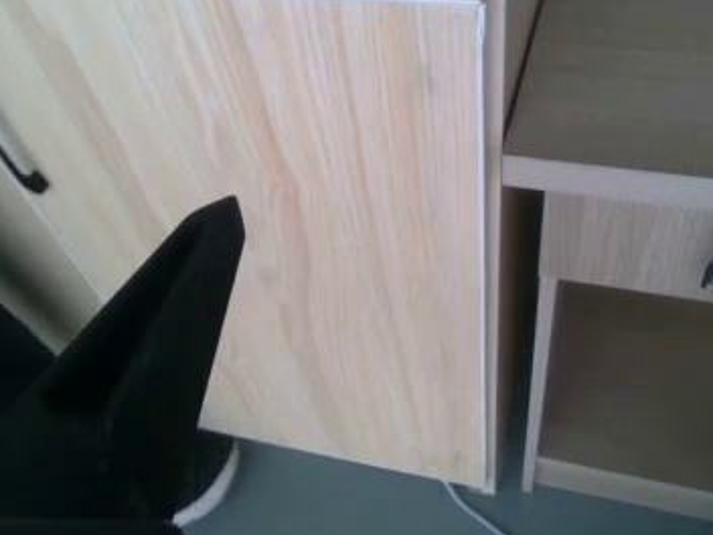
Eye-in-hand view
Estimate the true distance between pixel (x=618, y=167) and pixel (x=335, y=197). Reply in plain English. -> Straight line: 209 mm.
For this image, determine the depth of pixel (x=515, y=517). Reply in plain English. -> I'd estimate 936 mm.
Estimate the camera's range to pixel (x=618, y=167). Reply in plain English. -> It's 398 mm away.
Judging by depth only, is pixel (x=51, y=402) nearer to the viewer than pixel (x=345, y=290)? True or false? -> true
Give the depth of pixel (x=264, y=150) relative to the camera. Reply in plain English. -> About 488 mm from the camera.
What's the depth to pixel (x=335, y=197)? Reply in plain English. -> It's roughly 504 mm from the lens.
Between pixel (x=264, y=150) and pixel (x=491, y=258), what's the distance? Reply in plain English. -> approx 190 mm
